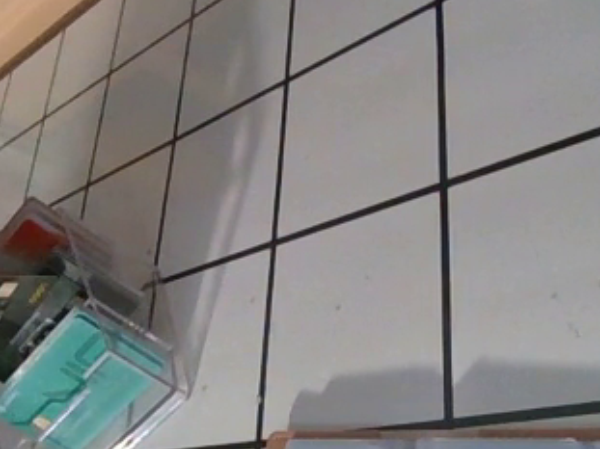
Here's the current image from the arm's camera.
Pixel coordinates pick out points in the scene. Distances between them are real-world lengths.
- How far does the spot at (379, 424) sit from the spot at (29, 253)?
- 8.6 inches
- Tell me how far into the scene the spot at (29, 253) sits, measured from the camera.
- 16.1 inches
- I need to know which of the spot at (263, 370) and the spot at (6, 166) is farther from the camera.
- the spot at (6, 166)
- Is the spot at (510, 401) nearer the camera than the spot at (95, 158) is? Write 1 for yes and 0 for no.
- 1
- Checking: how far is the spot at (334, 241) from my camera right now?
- 13.9 inches
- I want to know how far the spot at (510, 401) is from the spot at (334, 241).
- 4.7 inches
